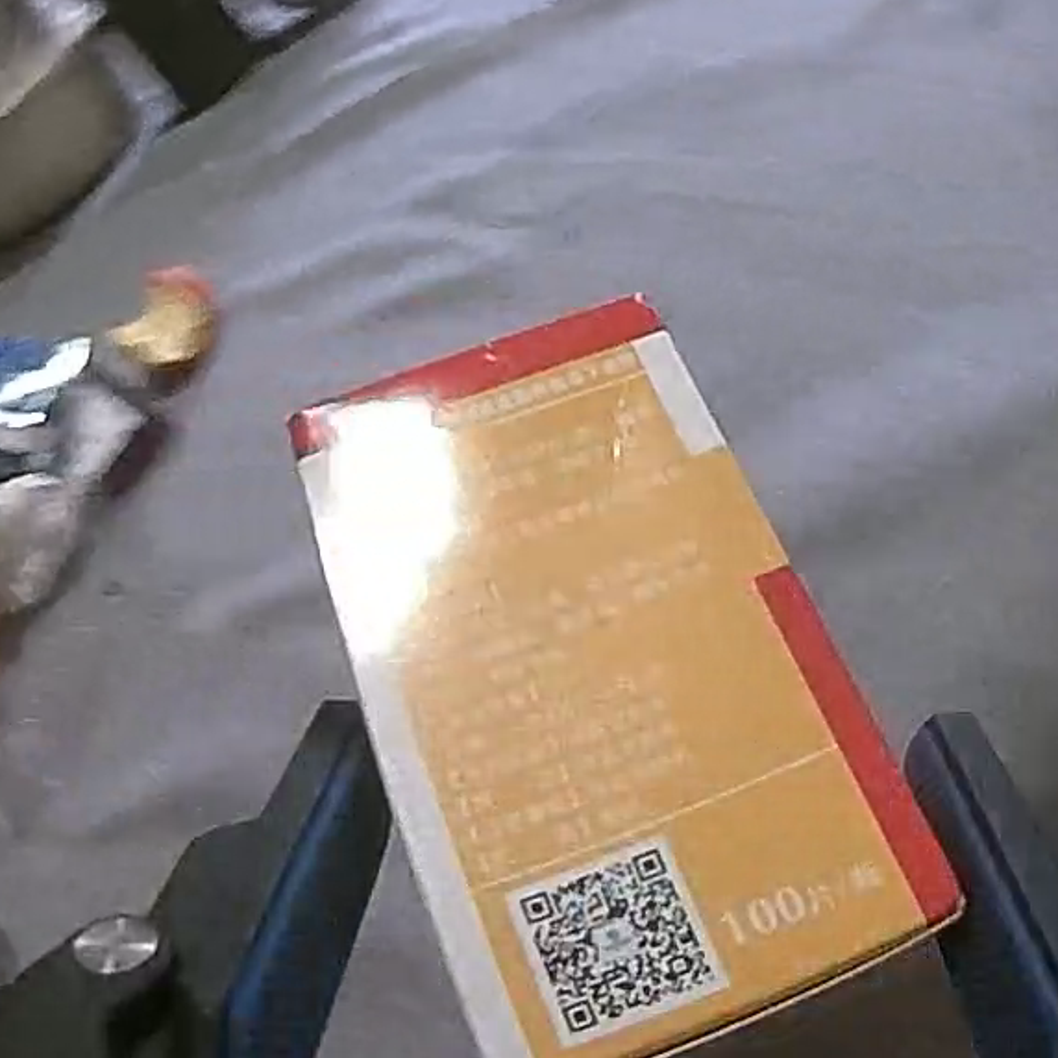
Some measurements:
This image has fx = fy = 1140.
estimated depth of the box seen at (663, 831) - 10.0 centimetres
grip width for the box seen at (663, 831) - 4.6 centimetres
